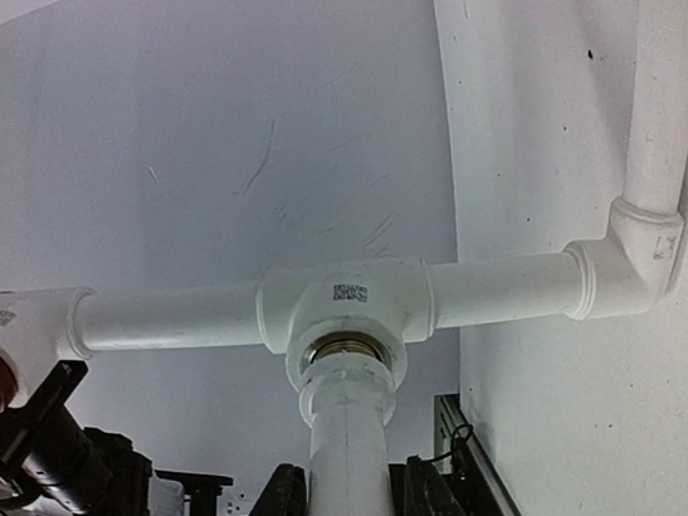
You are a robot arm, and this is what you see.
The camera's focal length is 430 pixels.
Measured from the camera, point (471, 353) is 54.4 cm away.
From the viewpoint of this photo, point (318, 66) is 60.4 cm away.
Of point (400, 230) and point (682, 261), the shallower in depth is point (682, 261).
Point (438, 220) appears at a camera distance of 61.6 cm.
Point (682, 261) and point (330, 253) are 50.8 cm apart.
